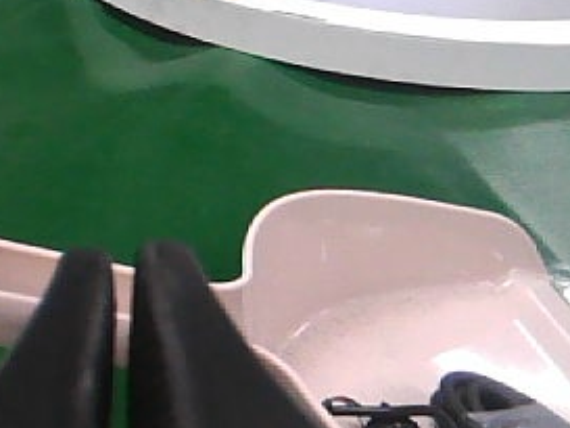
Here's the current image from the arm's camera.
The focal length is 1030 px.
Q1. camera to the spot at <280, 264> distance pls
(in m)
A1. approximately 0.384 m

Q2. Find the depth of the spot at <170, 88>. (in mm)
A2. approximately 603 mm

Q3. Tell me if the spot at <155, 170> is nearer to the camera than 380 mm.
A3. no

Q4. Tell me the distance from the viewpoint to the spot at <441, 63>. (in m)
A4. approximately 0.634 m

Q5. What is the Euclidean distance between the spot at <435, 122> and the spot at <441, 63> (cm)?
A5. approximately 4.7 cm

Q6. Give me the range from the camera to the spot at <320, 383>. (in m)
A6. approximately 0.388 m

